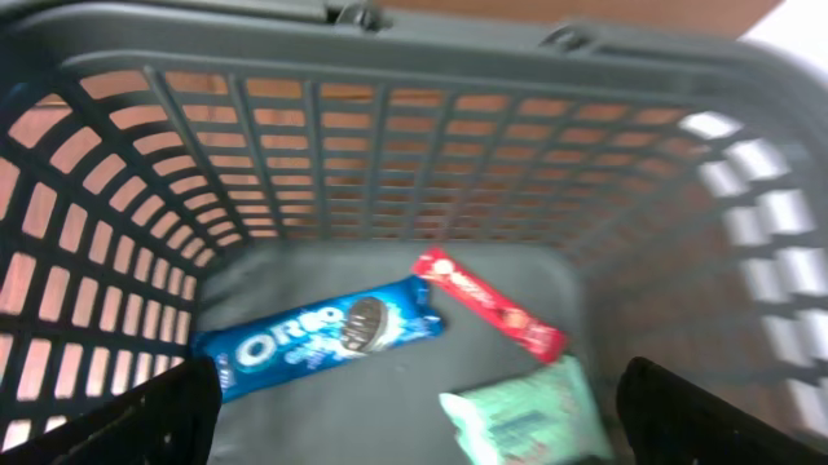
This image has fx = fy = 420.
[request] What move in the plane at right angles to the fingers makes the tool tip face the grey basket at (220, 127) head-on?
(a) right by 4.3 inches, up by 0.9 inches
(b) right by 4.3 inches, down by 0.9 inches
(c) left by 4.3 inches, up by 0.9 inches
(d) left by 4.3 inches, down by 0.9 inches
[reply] (c) left by 4.3 inches, up by 0.9 inches
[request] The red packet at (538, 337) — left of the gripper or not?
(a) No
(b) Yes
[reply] (a) No
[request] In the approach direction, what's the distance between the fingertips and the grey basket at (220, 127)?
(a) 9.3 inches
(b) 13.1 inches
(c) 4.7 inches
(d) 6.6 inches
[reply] (d) 6.6 inches
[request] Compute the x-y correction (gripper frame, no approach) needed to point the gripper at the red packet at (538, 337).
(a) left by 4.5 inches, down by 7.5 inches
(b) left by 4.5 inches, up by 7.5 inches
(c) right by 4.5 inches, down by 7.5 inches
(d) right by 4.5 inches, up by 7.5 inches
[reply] (c) right by 4.5 inches, down by 7.5 inches
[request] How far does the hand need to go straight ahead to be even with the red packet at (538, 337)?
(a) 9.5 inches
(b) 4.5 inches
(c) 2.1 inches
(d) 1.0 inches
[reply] (a) 9.5 inches
